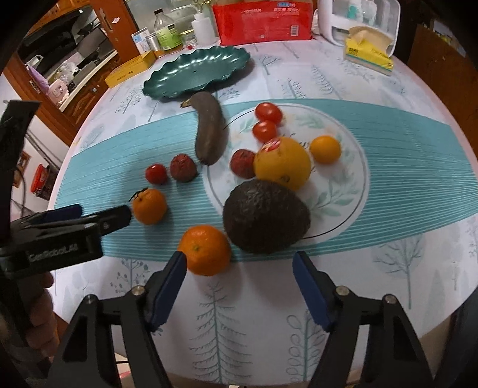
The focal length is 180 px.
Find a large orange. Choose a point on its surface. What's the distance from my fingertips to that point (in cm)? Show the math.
Where the fingertips would meet: pixel (241, 255), depth ≈ 12.9 cm
Large orange: pixel (206, 248), depth ≈ 14.0 cm
Ahead = object depth - fingertip depth = 14.0 - 12.9 = 1.1 cm
Right of the fingertips ≈ -2.7 cm
Down from the fingertips ≈ -0.2 cm
Total distance = √(ahead² + right² + down²) = √(1.1² + (-2.7)² + (-0.2)²) = 2.9 cm
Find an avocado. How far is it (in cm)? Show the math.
Location: (264, 217)
Edges: (228, 237), (296, 195)
Span in the image = √((296 - 228)² + (237 - 195)²) = 80 px
Physical span ≈ 6.1 cm
Depth = focal length × physical span / span in the image = 180 × 6.1 / 80 = 13.7 cm
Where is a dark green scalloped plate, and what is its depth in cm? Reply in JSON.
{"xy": [194, 70], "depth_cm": 32.0}
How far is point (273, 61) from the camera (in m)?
0.305
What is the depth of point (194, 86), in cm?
29.0
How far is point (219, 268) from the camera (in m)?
0.145
